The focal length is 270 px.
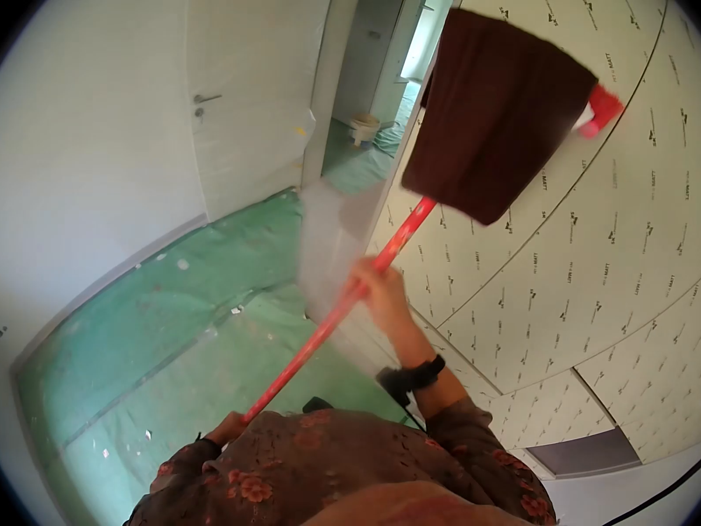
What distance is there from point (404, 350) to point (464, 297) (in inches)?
16.81

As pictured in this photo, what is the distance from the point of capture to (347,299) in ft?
1.347

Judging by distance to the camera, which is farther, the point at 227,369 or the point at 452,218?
the point at 227,369

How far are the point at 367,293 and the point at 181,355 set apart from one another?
4.751 ft

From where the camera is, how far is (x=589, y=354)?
17.96 inches

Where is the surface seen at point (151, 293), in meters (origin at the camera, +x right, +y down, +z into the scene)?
(-1.312, 0.192, 1.407)

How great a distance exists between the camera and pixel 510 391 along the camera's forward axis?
747mm

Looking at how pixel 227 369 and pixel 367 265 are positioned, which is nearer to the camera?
pixel 367 265

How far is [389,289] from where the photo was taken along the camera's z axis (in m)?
0.381

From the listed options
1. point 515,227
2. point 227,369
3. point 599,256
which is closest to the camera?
point 599,256

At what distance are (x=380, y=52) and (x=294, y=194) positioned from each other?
1782mm

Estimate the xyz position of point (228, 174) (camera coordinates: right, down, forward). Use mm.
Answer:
(-782, -566, 1528)

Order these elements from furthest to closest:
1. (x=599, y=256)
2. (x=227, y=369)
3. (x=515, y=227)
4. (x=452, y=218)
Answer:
(x=227, y=369) > (x=452, y=218) > (x=515, y=227) > (x=599, y=256)

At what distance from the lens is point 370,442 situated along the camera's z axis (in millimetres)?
254

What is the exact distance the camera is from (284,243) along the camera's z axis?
184.6 cm

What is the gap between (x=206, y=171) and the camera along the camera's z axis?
1396 mm

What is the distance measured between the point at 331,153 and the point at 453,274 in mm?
2221

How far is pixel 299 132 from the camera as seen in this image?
163.5 cm

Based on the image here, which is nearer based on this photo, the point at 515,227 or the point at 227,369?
the point at 515,227

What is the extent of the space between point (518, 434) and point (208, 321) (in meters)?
1.720

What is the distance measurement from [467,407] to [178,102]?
64.31 inches

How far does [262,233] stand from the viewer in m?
1.841

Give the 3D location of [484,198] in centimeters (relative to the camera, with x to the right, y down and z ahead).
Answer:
(21.3, -10.4, 38.6)
